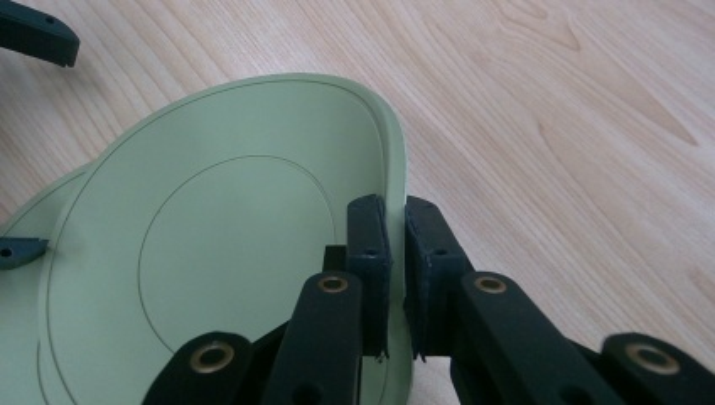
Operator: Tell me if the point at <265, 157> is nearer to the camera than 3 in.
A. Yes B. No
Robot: B
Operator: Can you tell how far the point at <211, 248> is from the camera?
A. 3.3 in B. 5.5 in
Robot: B
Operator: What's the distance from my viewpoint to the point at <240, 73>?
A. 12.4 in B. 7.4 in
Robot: B
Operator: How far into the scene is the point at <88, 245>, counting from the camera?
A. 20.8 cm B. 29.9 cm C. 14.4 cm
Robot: C
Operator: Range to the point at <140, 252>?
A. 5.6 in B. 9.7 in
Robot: A
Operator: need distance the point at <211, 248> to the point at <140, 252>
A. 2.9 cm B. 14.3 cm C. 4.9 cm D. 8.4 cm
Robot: A
